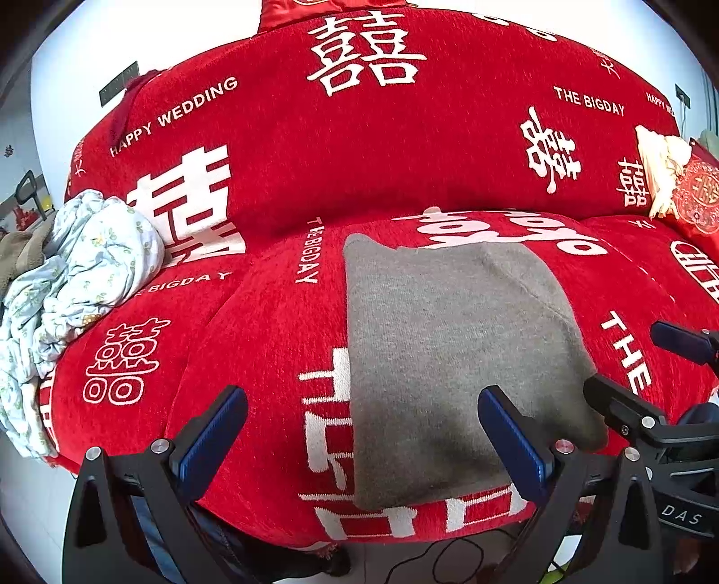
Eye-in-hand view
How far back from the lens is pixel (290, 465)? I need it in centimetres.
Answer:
about 19.9 cm
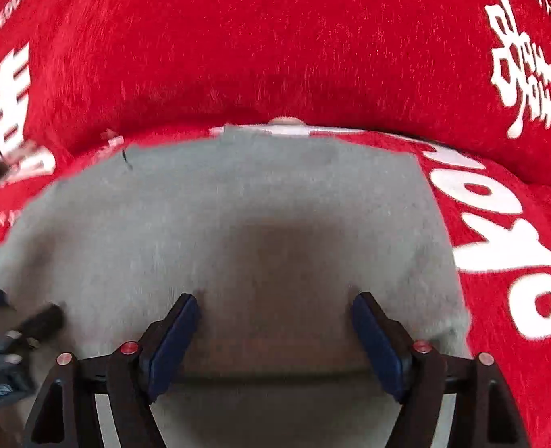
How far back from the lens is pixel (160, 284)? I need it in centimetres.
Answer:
about 12.3 cm
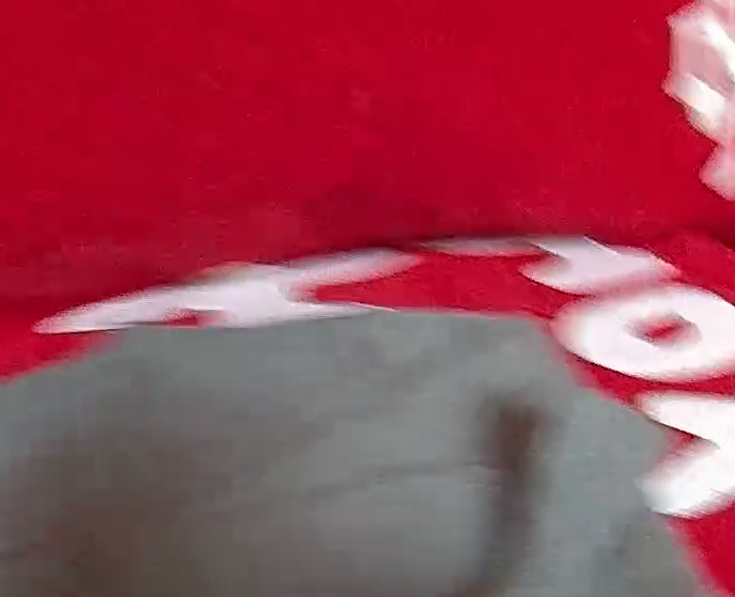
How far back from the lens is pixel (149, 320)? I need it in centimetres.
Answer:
about 27.5 cm
